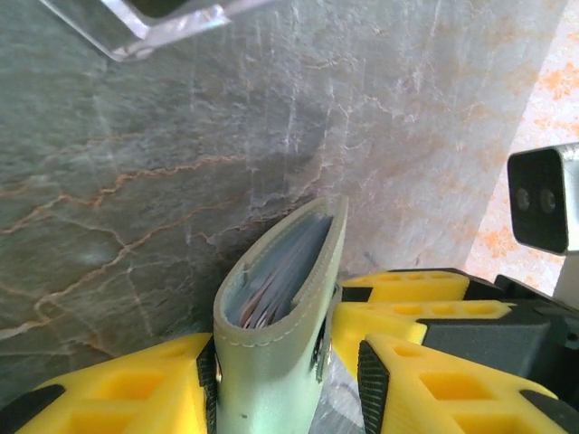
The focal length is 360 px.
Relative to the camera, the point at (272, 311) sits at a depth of 10.1cm.
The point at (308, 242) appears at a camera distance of 11.9cm.
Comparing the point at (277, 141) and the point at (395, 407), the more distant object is the point at (277, 141).
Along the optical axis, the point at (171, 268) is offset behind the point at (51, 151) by 3.0cm.
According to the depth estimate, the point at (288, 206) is 12.3cm from the camera.
